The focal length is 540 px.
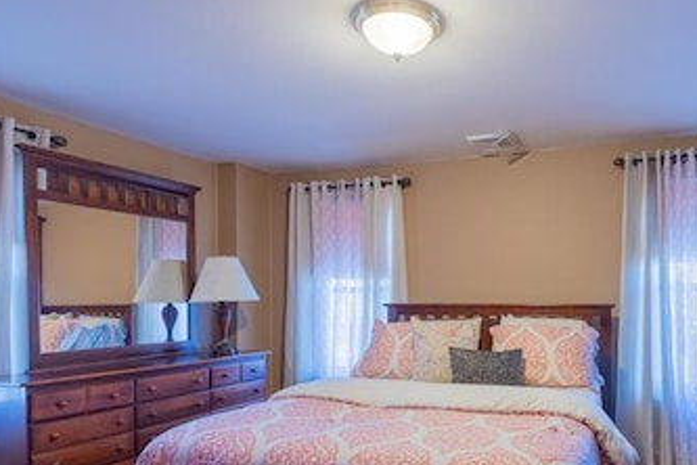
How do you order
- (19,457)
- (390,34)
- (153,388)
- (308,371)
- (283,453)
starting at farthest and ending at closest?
(308,371), (153,388), (19,457), (390,34), (283,453)

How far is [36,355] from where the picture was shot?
3390 millimetres

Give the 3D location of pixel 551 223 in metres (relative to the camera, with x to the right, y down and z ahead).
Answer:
(1.45, -0.07, 3.64)

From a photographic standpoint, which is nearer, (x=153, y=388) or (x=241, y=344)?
(x=153, y=388)

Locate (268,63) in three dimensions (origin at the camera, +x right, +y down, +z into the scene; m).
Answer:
(-0.31, -0.74, 2.74)

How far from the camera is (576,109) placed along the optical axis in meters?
2.97

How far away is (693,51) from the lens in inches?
85.6

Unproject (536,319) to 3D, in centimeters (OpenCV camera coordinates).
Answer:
(121, 56, 325)

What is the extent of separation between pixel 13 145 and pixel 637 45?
317 cm

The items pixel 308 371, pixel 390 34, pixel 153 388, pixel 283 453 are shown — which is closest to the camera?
pixel 283 453

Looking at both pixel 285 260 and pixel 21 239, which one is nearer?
pixel 21 239

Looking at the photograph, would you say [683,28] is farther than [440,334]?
No

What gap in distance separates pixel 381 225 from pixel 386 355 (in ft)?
4.30

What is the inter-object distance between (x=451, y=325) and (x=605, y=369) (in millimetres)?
1086

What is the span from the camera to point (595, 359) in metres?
2.97

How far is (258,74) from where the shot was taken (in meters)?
2.88

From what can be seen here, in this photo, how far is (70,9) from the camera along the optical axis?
7.97ft

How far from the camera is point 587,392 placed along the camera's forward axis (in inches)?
97.5

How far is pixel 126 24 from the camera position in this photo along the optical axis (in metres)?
2.50

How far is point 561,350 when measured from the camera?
111 inches

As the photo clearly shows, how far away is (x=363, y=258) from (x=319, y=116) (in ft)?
4.20

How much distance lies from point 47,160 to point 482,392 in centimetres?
272

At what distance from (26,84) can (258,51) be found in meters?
1.36
